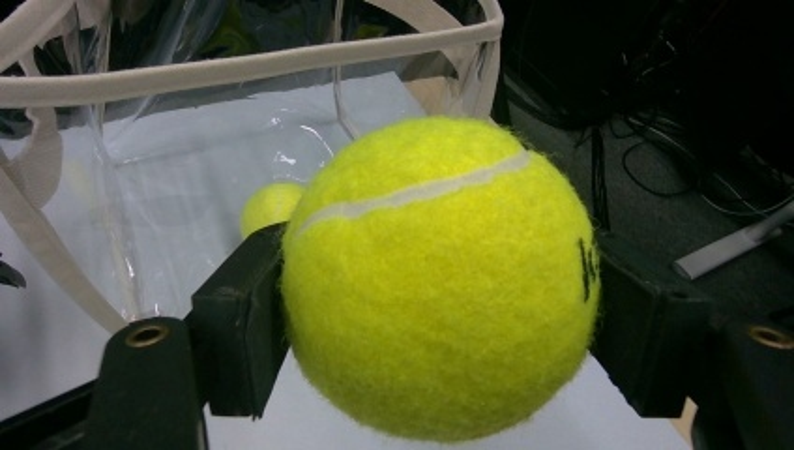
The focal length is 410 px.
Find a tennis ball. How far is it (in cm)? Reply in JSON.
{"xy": [442, 285], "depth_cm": 6.5}
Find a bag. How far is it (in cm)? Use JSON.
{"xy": [180, 102], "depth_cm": 43.7}
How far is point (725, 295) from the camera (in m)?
1.197
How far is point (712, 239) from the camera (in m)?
1.324
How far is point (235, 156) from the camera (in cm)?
40.9
